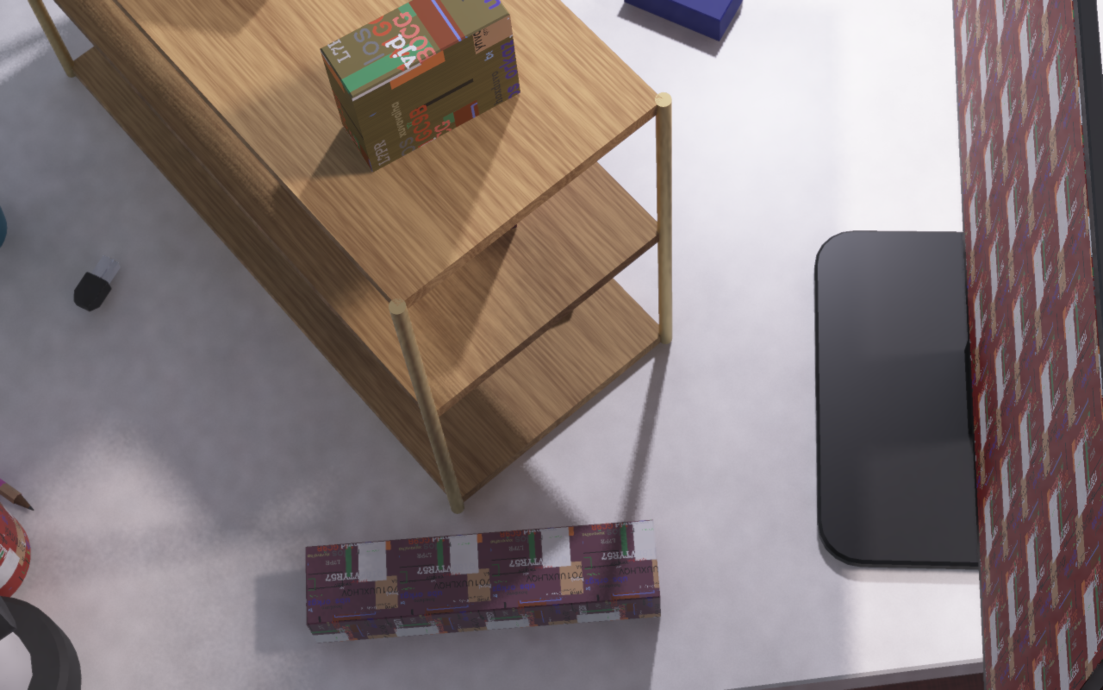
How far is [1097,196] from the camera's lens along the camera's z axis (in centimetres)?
79.3

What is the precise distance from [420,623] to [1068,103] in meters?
0.503

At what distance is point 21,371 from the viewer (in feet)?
4.150

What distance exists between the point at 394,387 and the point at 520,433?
0.279ft

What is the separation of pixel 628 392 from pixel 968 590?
0.237 m

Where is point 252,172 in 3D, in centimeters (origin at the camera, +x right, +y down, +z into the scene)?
(-17.1, -9.9, 114.2)

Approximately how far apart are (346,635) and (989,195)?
1.461 ft

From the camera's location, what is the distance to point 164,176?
1.316 meters

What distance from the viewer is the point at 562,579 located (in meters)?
1.148

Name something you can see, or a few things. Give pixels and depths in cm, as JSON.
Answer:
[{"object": "plug", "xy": [96, 285], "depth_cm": 127.4}, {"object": "monitor", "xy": [1017, 356], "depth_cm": 96.6}]

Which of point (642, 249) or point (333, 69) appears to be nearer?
point (333, 69)

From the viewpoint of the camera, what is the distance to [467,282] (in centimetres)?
110.6

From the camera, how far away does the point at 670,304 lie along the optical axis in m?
1.197

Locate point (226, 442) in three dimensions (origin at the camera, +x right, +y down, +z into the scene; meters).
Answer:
(-0.202, 0.060, 1.237)

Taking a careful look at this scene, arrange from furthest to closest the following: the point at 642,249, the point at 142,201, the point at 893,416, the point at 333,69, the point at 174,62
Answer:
the point at 142,201
the point at 893,416
the point at 642,249
the point at 174,62
the point at 333,69

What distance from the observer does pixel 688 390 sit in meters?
1.234

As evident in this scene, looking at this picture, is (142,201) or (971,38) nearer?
(971,38)

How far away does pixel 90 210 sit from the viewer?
1309 millimetres
